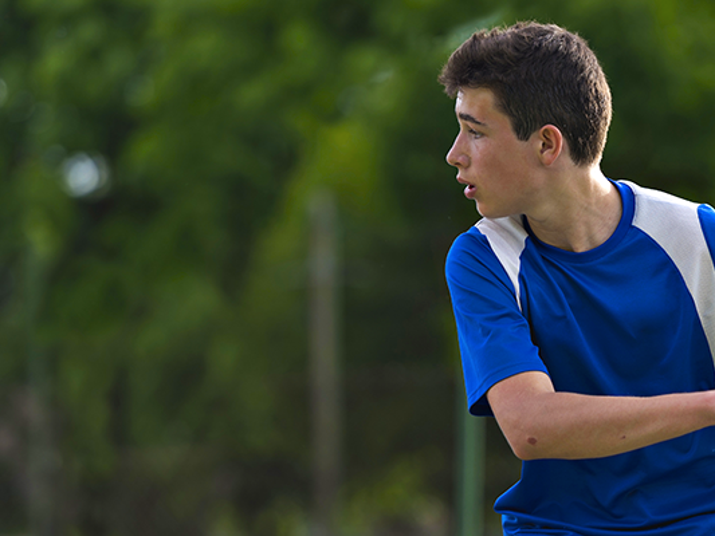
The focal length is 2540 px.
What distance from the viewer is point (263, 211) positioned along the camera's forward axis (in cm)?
2234

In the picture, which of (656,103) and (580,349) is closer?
(580,349)

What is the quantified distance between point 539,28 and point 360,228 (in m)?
11.9

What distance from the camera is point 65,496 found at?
16732 mm

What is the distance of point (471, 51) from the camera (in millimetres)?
4304

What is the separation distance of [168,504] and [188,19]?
801 cm

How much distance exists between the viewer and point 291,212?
64.5 ft

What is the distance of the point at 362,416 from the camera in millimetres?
14695

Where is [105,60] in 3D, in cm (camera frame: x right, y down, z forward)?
(-244, -201, 2469)

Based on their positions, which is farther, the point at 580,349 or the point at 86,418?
the point at 86,418

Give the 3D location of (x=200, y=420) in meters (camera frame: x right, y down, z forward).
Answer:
(-1.08, 1.05, 17.53)

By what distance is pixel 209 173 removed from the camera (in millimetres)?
22589

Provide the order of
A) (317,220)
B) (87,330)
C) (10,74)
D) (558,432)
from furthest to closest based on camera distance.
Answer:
1. (10,74)
2. (87,330)
3. (317,220)
4. (558,432)

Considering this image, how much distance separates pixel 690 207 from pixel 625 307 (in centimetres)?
26

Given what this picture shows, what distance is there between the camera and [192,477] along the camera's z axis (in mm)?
16656

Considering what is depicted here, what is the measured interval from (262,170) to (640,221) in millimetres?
18360

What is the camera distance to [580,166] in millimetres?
4442

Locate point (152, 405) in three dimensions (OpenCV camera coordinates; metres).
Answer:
(-1.46, 0.98, 18.17)

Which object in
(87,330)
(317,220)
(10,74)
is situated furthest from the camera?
(10,74)

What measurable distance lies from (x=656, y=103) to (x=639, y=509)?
12.9 meters

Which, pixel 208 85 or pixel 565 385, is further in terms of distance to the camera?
pixel 208 85

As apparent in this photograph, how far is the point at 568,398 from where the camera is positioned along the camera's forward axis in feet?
13.3

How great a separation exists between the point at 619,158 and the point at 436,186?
4.60 feet
